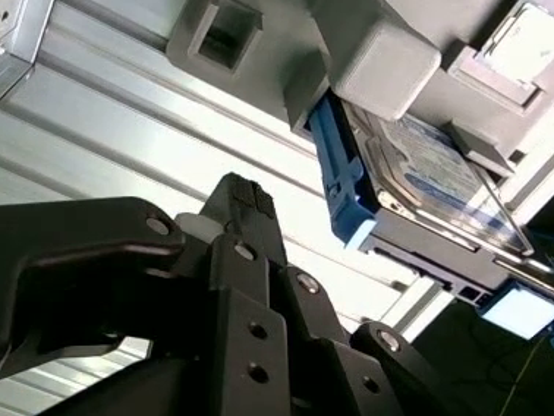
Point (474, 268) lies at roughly 240 millimetres from the camera.
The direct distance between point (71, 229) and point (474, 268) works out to 184 millimetres.
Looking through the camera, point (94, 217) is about 103 millimetres away.
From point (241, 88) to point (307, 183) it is 80 millimetres.
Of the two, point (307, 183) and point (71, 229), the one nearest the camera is point (71, 229).
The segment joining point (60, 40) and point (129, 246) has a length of 275 millimetres.
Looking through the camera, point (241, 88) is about 353 millimetres away.
